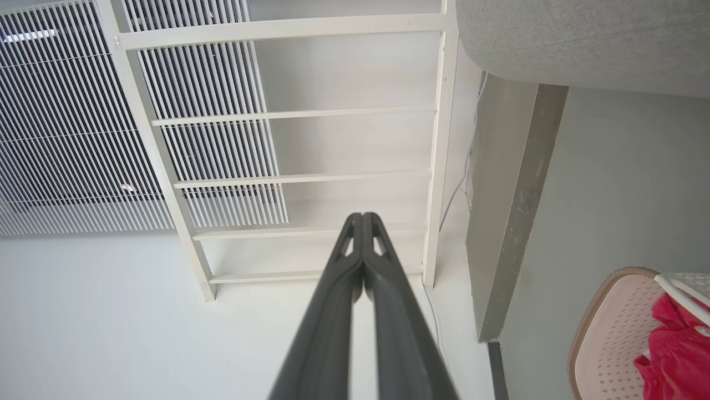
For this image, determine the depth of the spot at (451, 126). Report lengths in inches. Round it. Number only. 37
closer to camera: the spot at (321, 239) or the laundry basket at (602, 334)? laundry basket at (602, 334)
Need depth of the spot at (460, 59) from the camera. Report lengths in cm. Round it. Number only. 85
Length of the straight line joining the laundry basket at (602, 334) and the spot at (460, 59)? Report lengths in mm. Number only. 782
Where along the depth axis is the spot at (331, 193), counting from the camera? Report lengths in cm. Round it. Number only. 112
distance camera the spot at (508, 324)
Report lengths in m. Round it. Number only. 0.91
